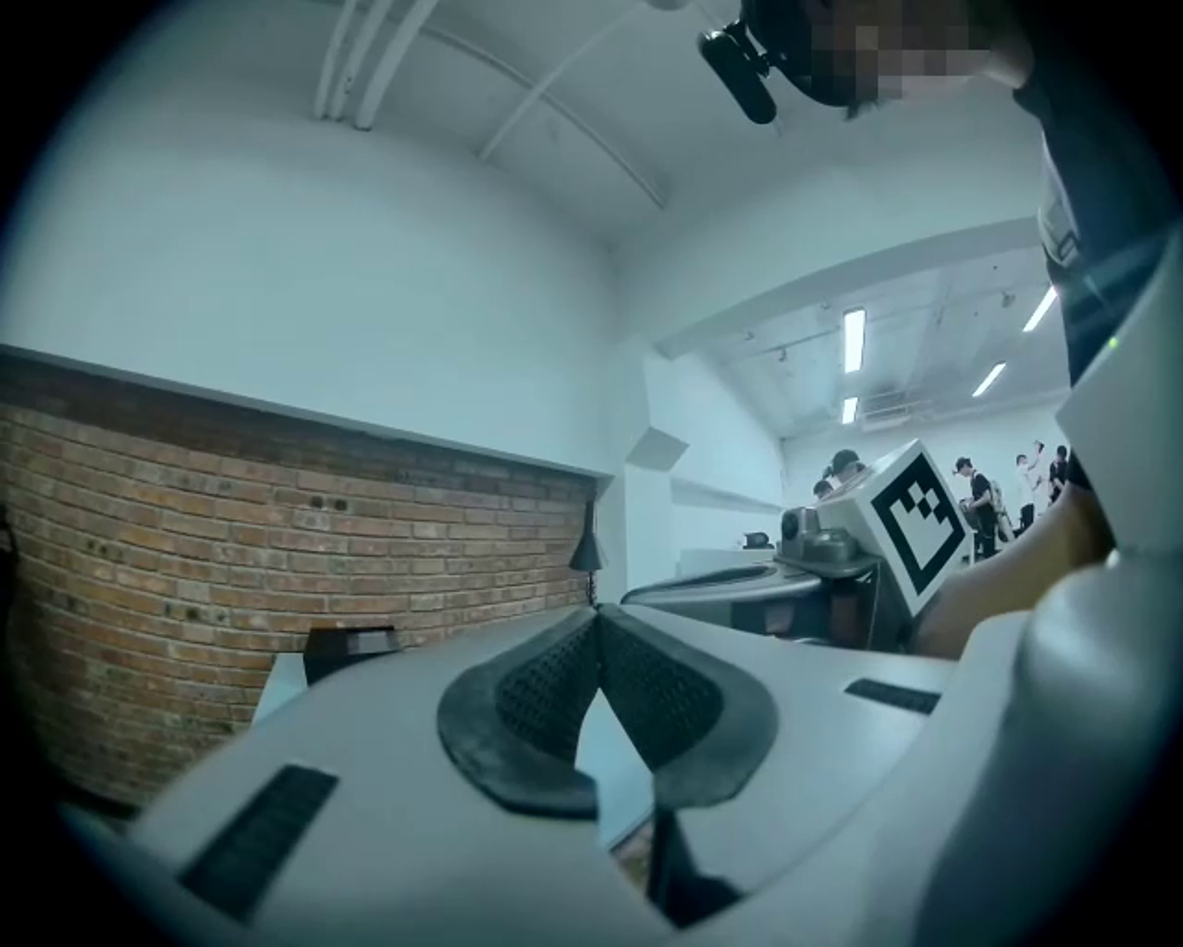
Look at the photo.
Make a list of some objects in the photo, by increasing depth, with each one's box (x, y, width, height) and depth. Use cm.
gray device: [623, 507, 288, 146]; 11.3 cm
black lamp: [569, 499, 34, 108]; 93.5 cm

